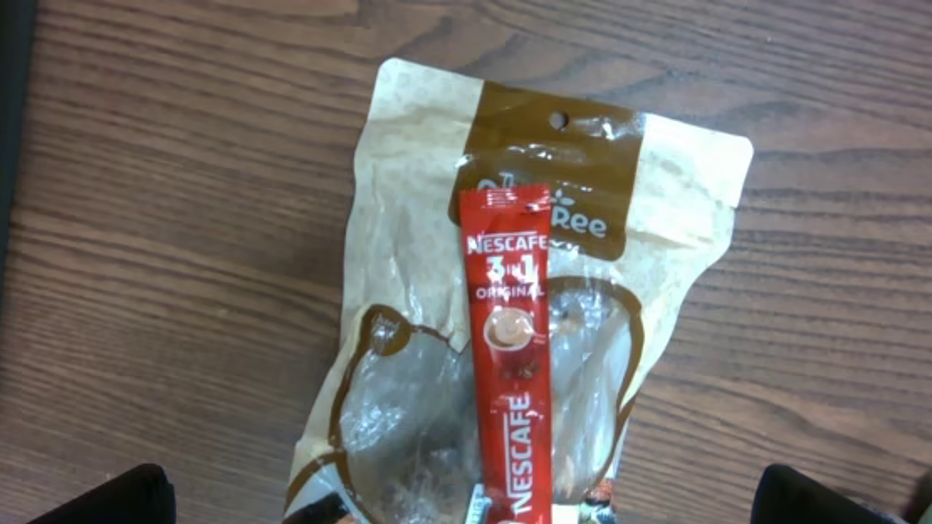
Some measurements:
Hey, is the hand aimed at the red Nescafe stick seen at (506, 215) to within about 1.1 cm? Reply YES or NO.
NO

